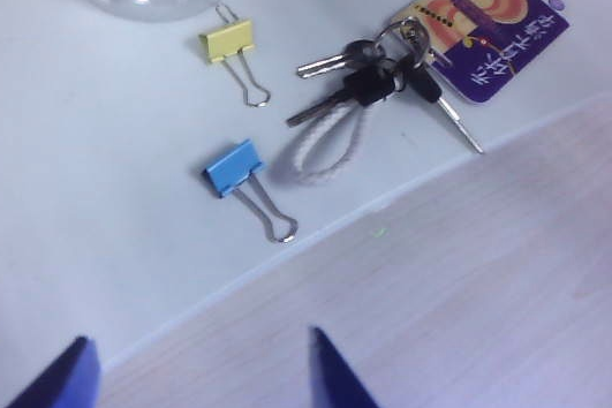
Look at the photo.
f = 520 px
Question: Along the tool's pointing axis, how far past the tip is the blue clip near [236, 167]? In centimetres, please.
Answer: 13.5 centimeters

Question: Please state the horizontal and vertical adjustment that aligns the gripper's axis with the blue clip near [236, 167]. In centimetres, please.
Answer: right by 0.1 centimeters and down by 4.7 centimeters

